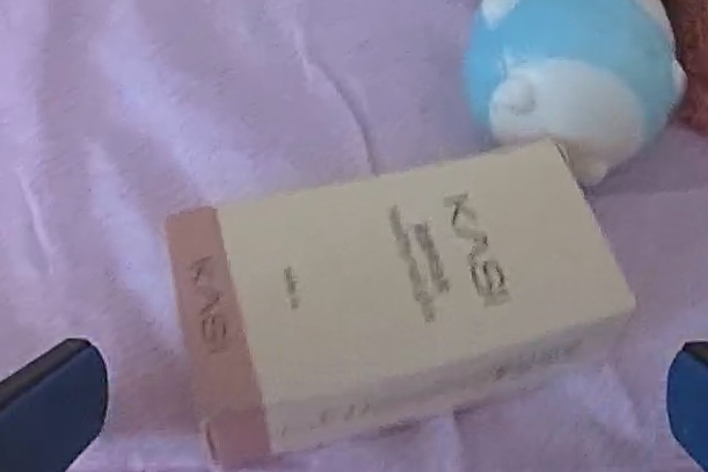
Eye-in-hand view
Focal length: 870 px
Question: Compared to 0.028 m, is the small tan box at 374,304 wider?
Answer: Yes.

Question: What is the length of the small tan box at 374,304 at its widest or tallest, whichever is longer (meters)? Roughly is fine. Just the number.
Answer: 0.07

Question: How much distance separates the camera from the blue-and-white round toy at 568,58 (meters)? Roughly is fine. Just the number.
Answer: 0.16

